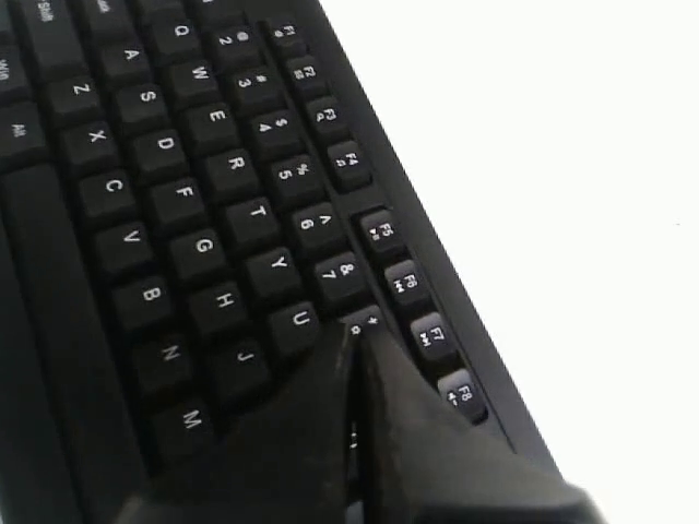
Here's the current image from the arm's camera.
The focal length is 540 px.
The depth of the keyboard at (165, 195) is 17 cm.
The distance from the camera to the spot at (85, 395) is 15 cm.
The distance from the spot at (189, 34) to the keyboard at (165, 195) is 6 cm.
